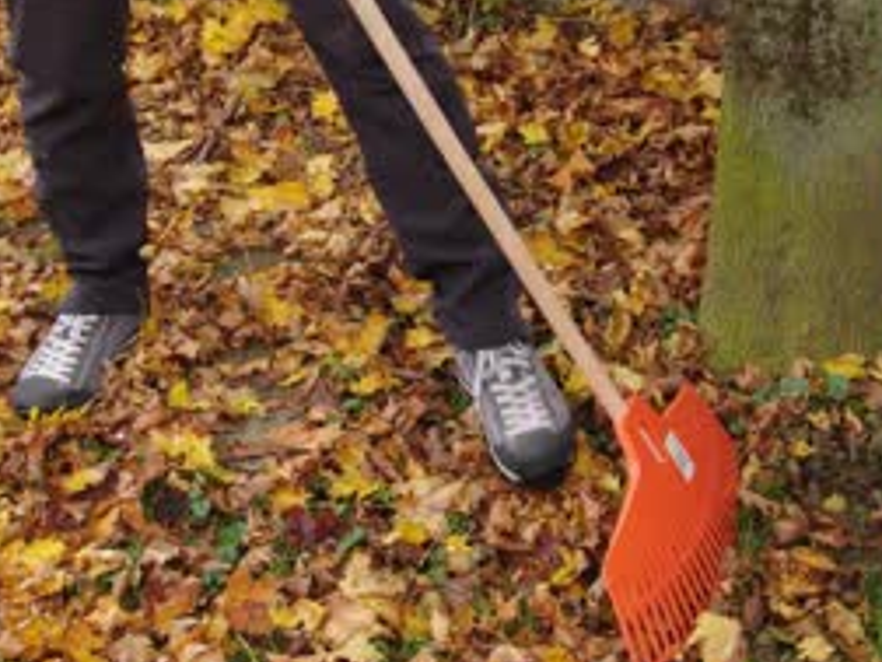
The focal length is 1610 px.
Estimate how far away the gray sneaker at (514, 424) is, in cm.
279.1
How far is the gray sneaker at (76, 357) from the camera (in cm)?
297.5
